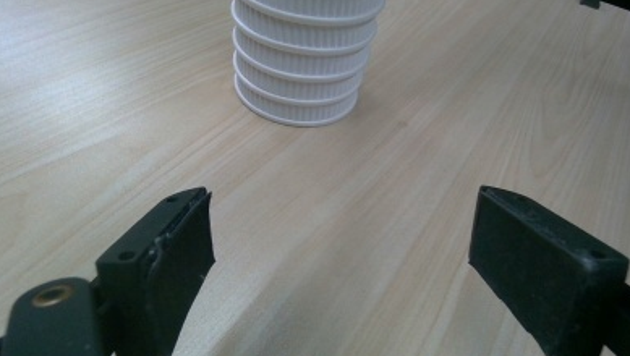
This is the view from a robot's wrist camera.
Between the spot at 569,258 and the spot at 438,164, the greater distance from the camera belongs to the spot at 438,164.
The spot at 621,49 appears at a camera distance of 346 mm.
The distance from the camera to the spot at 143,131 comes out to 185 mm.
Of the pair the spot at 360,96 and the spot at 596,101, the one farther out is the spot at 596,101.
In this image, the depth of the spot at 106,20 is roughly 248 mm.
